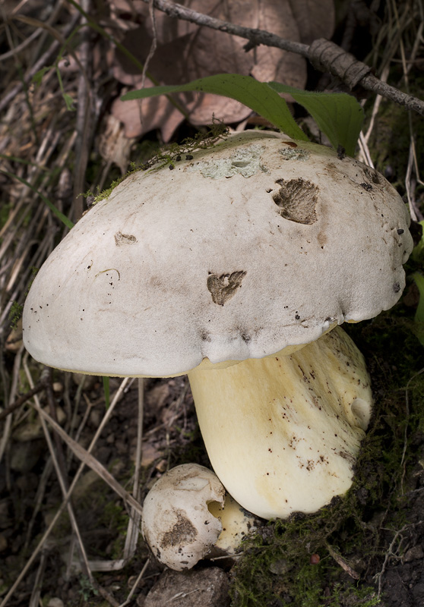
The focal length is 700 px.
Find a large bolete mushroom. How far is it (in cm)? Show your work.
Location: (236, 305)
Endpoints: (112, 193), (367, 423)
Size in the image = √((367 - 112)² + (423 - 193)²) = 343 px
Physical size ≈ 12.2 cm
Distance = focal length · physical size / size in the image = 700 · 12.2 / 343 = 24.9 cm
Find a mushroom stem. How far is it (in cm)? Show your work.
Location: (286, 424)
Endpoints: (223, 483), (360, 354)
Size in the image = √((360 - 223)² + (483 - 354)²) = 188 px
Physical size ≈ 7.6 cm
Distance = focal length · physical size / size in the image = 700 · 7.6 / 188 = 28.3 cm
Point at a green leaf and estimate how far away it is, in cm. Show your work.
Location: (238, 93)
Endpoints: (126, 93), (307, 137)
Size in the image = √((307 - 126)² + (137 - 93)²) = 186 px
Physical size ≈ 7.4 cm
Distance = focal length · physical size / size in the image = 700 · 7.4 / 186 = 27.8 cm
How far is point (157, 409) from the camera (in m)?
0.376
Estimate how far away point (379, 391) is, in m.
0.305
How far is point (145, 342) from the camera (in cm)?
23.2
